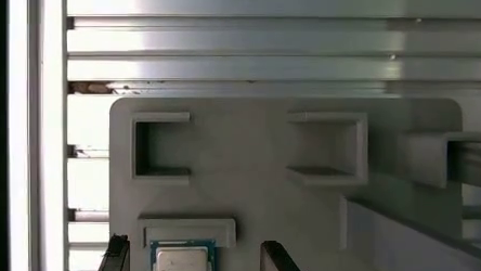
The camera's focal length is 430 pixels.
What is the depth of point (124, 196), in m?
0.26
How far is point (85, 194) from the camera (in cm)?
26.9
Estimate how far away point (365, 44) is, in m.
0.27
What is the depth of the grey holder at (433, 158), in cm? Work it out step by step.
True span: about 2.8 cm
Edges: (446, 132), (446, 185)
Span in pixels = 185 - 132 = 53 px
Depth = focal length * true span / span in pixels = 430 * 2.8 / 53 = 22.7 cm
